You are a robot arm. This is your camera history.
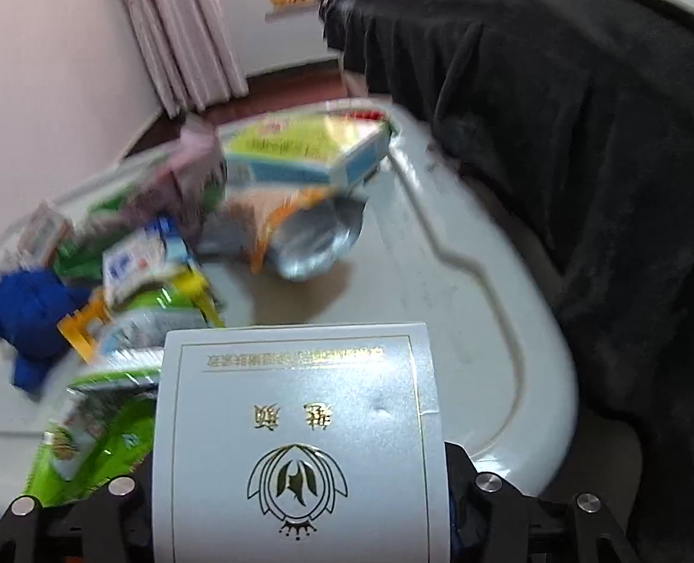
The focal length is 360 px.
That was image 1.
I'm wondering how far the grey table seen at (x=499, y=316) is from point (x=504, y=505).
5.1 inches
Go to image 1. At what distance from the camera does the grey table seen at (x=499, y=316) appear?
7.1 inches
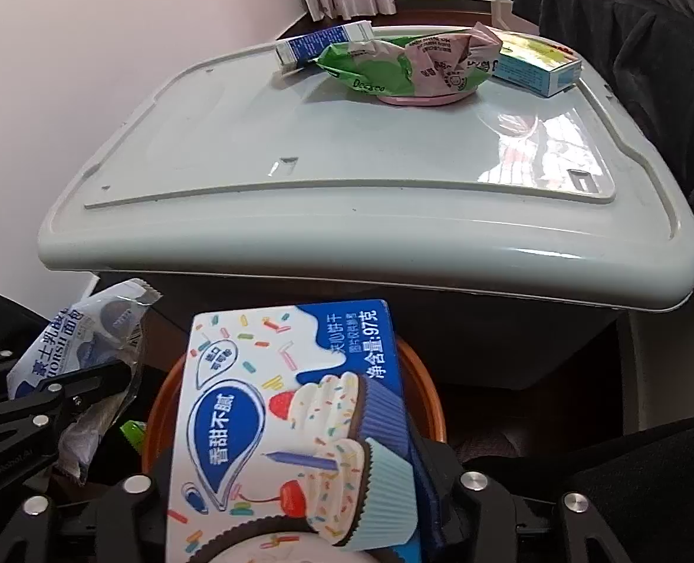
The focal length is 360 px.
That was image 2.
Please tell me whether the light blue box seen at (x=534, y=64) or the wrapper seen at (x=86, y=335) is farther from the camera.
the light blue box
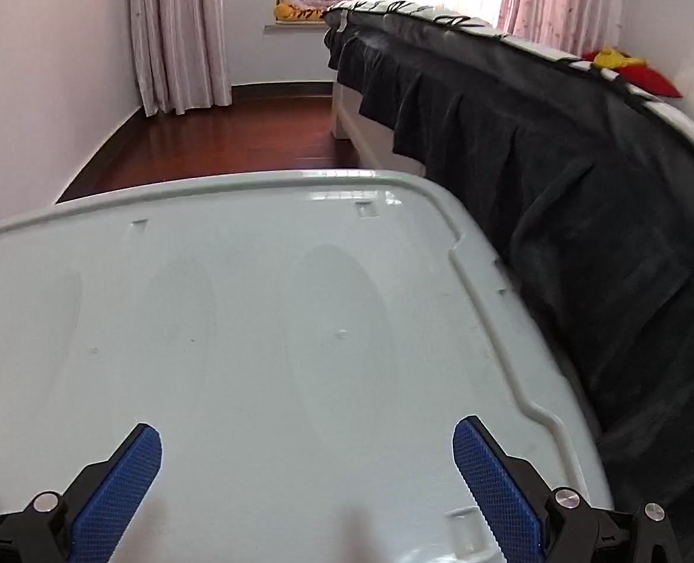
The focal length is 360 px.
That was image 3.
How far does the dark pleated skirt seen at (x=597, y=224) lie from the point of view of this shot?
8.9 inches
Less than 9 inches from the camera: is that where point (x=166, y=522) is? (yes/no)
yes
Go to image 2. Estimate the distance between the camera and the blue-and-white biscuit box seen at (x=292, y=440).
2.7 inches
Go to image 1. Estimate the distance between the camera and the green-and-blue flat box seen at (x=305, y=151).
10.6 inches
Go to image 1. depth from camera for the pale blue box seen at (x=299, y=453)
2.6 inches
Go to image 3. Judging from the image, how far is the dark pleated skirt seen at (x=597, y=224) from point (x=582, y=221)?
0.6 inches
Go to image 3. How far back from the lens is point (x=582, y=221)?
9.5 inches
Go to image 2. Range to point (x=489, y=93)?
11.9 inches
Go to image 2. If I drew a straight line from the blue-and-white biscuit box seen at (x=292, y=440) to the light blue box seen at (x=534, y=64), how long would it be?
14.9 inches
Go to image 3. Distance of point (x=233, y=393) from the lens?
7.9 inches
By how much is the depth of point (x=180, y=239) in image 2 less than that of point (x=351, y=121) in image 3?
34.9 inches
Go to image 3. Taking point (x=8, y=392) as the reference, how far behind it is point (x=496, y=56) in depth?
5.8 inches
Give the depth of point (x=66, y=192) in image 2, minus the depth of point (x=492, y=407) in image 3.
5.1 inches
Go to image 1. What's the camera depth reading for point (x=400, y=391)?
2.9 inches
